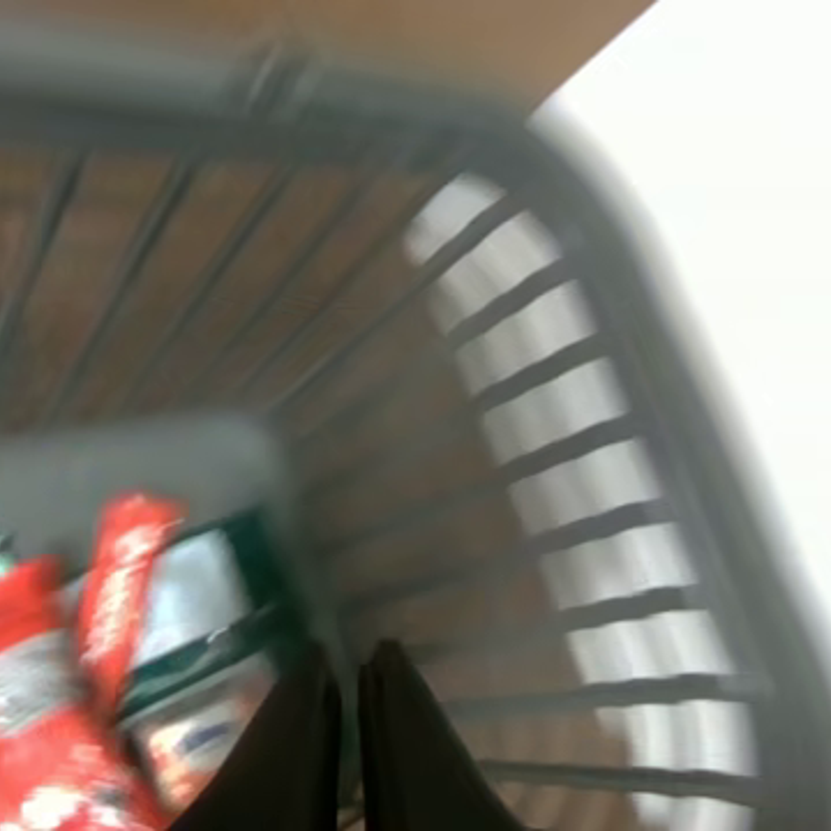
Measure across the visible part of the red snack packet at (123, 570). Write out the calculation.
True span ≈ 9.4 cm
Opposite edges: (87, 679), (148, 497)
Apparent span = √((148 - 87)² + (679 - 497)²) = 192 px
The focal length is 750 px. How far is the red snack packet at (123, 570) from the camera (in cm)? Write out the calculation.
Distance = focal length · true span / apparent span = 750 · 9.4 / 192 = 36.7 cm
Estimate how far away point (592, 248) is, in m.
0.30
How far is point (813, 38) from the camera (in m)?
0.43
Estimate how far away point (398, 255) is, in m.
0.34
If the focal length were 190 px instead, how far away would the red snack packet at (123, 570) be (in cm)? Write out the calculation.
Distance = focal length · true span / apparent span = 190 · 9.4 / 192 = 9.3 cm
